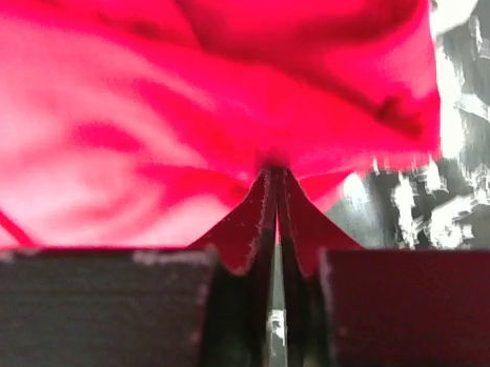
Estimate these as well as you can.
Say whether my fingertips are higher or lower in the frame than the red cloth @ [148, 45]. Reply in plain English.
In the frame, the fingertips appear lower than the red cloth @ [148, 45].
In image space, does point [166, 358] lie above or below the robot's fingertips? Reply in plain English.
Point [166, 358] appears below the robot's fingertips in the camera image.
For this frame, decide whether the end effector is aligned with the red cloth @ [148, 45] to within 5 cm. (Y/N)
N
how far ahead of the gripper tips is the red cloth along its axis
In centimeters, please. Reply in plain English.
0.6 cm ahead.
